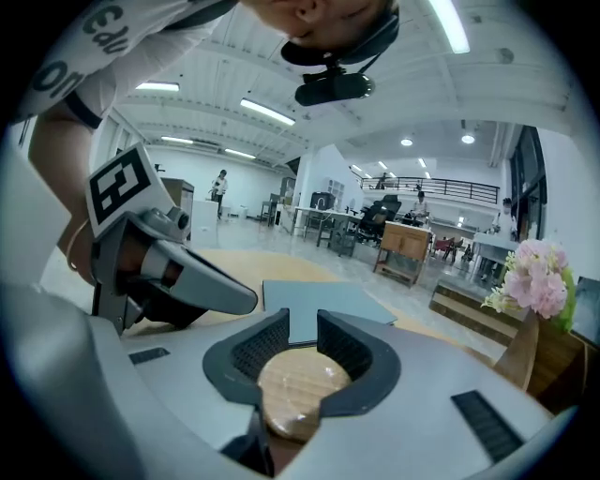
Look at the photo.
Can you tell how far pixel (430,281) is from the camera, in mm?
The camera is 1527mm from pixel (430,281).
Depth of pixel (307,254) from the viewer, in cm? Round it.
Somewhere near 231cm.
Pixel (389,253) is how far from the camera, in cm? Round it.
It's 207cm away.
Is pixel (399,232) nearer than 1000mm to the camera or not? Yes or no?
no
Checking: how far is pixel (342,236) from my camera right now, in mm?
Depth: 2601mm.
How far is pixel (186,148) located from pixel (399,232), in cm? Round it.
~696cm
